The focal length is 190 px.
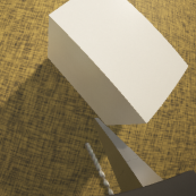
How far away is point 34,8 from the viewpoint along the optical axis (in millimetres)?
174

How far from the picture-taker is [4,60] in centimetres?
15.9

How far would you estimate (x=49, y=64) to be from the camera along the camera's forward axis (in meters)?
0.170

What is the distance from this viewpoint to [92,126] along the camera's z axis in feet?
0.569

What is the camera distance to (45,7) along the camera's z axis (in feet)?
0.581

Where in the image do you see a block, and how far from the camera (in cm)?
(112, 56), 10.7 cm

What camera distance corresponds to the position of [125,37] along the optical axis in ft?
0.363

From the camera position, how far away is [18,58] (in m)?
0.163
